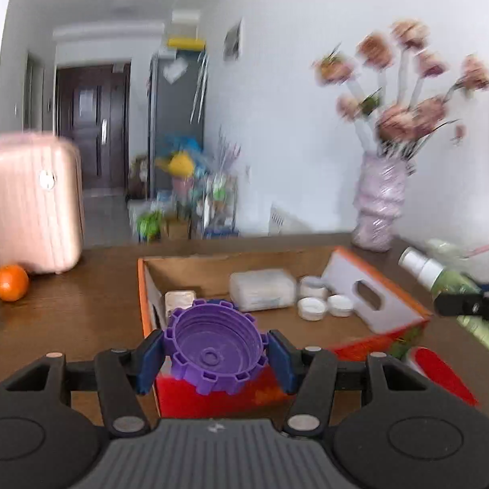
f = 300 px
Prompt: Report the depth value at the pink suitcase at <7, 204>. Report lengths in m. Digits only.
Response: 0.396

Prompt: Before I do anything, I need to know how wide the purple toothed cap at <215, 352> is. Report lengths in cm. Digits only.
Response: 4.7

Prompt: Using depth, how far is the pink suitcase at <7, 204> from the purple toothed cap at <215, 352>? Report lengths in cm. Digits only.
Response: 44.7

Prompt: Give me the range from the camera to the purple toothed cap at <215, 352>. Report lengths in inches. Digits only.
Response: 5.8

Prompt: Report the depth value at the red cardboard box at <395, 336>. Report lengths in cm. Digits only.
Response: 27.9

